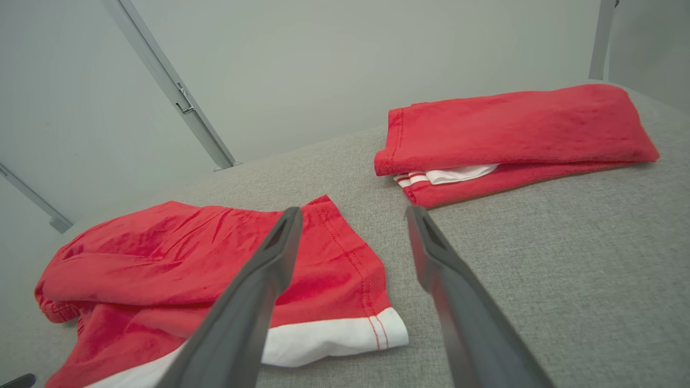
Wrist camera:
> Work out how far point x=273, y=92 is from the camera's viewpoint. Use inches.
26.2 in
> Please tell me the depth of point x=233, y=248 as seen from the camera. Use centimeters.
21.8 cm
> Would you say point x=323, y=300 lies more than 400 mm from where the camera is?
no
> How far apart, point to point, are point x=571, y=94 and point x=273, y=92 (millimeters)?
602 mm
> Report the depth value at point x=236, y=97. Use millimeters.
672 mm
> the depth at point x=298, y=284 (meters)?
0.178 m
